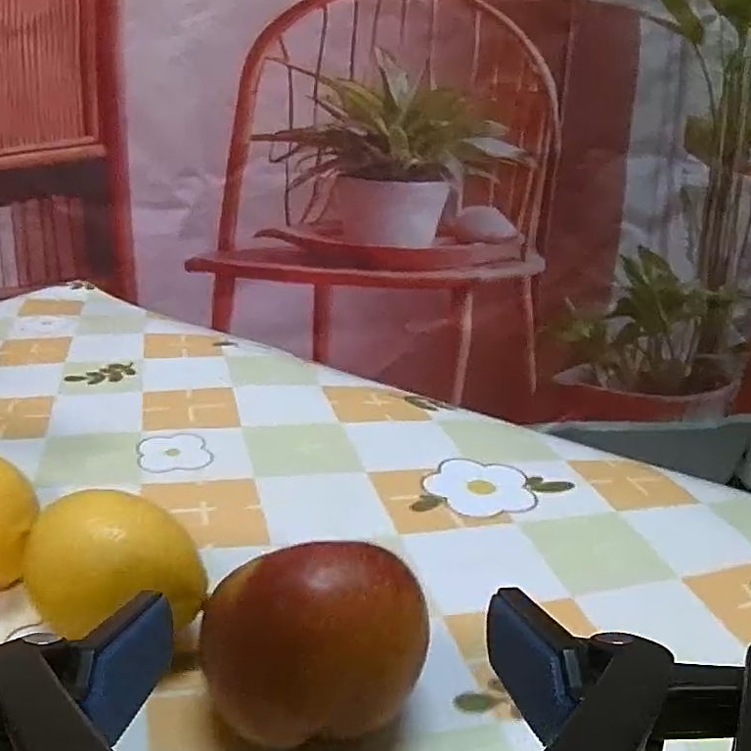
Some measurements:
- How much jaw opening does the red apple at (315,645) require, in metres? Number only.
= 0.066
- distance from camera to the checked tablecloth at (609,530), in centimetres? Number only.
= 31.7
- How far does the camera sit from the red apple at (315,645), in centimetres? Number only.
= 18.5
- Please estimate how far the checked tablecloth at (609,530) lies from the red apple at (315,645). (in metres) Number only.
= 0.187
